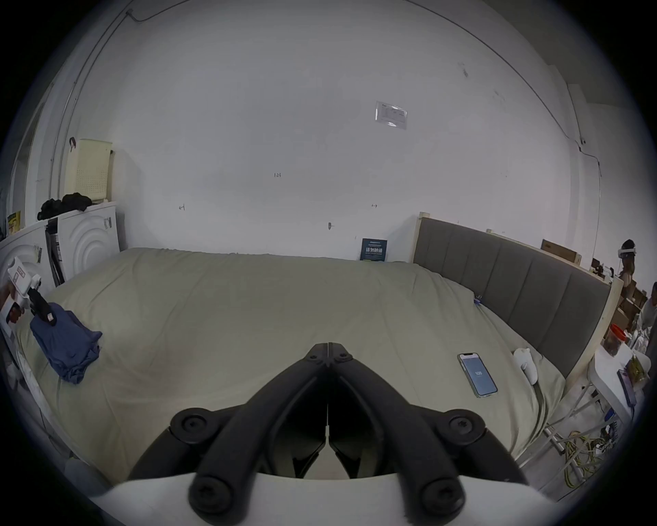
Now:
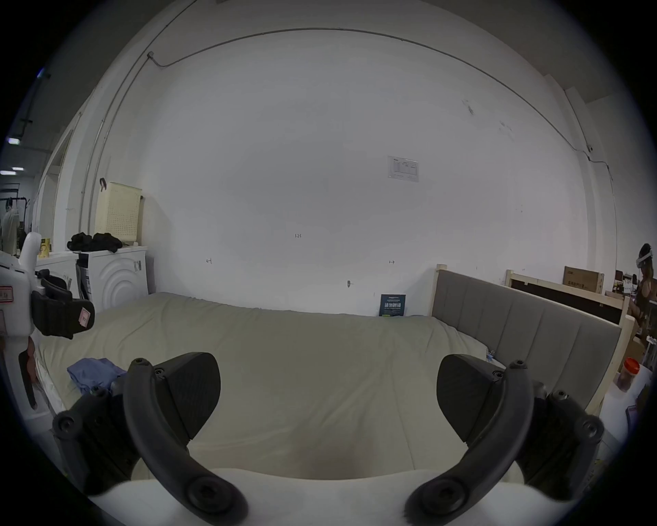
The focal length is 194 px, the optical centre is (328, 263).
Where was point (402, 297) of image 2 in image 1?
[384, 242]
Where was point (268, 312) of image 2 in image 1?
[245, 256]
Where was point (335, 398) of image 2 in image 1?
[326, 336]
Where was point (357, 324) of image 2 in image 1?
[339, 266]
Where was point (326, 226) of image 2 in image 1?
[308, 166]
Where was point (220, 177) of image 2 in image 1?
[196, 119]
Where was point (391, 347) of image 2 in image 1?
[377, 287]
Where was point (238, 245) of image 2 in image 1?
[213, 188]
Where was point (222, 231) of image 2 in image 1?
[196, 174]
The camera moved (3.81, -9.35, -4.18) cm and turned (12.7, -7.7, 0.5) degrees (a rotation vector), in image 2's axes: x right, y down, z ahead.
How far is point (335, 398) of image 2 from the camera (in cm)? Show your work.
Same point in image 1: (326, 336)
Lens distortion: too large to triangulate
Depth ≈ 46.4 cm
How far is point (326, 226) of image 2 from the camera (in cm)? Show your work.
Same point in image 1: (308, 166)
Lens distortion: too large to triangulate
Depth ≈ 120.8 cm
